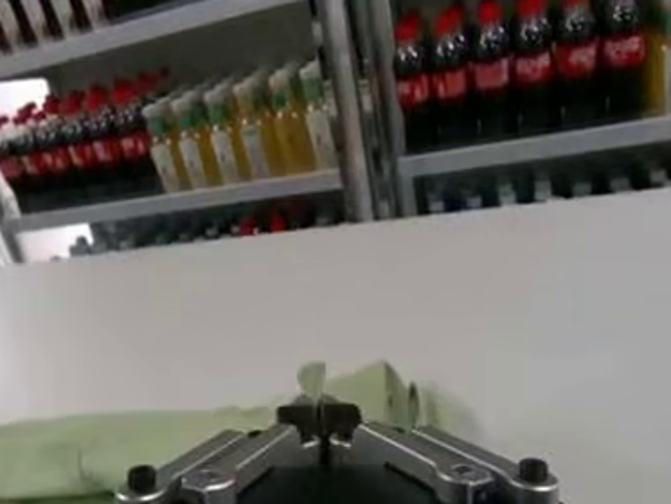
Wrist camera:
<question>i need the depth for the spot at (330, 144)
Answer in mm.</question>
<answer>1197 mm</answer>
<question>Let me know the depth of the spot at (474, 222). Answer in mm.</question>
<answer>617 mm</answer>
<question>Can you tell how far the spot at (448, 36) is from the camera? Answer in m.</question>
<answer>1.093 m</answer>
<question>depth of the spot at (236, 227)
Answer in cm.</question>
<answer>144.8 cm</answer>
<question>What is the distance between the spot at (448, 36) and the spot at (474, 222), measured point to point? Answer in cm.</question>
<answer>59.5 cm</answer>
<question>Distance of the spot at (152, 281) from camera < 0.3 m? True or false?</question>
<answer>False</answer>
